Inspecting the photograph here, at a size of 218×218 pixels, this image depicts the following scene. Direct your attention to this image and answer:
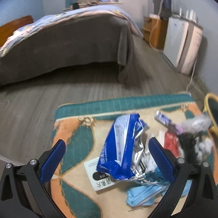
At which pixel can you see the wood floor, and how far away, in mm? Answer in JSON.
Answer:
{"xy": [77, 80], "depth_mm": 770}

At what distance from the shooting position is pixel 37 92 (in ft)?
2.35

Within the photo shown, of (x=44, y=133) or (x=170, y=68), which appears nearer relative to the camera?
(x=44, y=133)

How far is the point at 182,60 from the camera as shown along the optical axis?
29.55 inches

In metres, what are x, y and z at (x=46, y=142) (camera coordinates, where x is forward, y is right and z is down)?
(0.475, -0.346, 0.186)

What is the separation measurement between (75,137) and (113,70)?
736mm

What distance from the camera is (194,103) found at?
0.30 meters

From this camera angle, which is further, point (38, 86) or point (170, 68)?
point (170, 68)

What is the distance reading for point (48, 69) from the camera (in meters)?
0.71

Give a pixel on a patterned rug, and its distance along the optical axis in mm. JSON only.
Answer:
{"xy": [73, 150], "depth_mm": 232}

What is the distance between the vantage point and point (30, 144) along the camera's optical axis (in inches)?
18.08

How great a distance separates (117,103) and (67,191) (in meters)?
0.28

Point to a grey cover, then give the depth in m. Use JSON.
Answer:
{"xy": [60, 48], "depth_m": 0.580}

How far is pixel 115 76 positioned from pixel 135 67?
0.25 m

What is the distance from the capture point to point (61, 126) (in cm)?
26.5

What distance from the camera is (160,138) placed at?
0.697 ft

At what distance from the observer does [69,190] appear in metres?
0.17

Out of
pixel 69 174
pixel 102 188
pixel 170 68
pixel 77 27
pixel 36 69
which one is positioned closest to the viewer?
pixel 102 188

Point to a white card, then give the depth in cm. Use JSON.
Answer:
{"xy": [99, 178], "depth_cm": 17.7}

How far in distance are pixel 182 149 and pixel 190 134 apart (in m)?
0.04

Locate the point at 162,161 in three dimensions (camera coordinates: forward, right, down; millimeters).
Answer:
(73, 47, 46)
